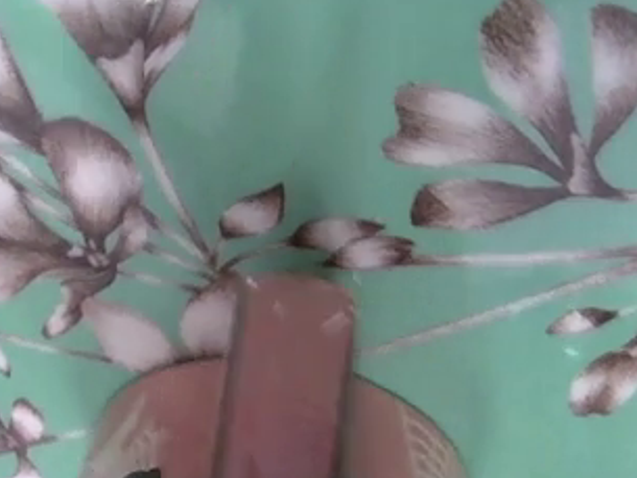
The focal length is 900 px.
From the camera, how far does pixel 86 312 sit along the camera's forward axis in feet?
0.573

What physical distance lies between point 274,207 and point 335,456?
44 mm

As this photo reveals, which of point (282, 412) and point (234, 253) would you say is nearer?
point (282, 412)

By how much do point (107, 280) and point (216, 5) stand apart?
6.1cm

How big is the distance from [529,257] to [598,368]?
0.031m

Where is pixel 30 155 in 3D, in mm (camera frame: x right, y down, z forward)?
(-48, -14, 151)

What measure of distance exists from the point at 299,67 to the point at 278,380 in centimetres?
4.6

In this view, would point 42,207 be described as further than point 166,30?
Yes

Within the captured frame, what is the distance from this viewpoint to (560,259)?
15.1 cm

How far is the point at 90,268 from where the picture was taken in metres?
0.167

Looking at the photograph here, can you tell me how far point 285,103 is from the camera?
0.454 feet

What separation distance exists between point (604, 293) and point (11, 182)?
0.340ft

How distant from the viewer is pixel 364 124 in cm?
13.9

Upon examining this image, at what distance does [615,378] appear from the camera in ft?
0.553

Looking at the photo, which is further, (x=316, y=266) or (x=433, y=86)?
(x=316, y=266)

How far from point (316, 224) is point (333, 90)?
26 millimetres

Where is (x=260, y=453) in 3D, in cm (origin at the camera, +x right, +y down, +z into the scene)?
(-0.9, 3.2, 12.9)

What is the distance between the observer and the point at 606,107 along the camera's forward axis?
13.2 cm

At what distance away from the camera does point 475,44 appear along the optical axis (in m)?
0.128

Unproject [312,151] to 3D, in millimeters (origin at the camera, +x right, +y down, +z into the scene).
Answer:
(-1, -13, 143)

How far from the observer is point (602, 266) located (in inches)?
5.94
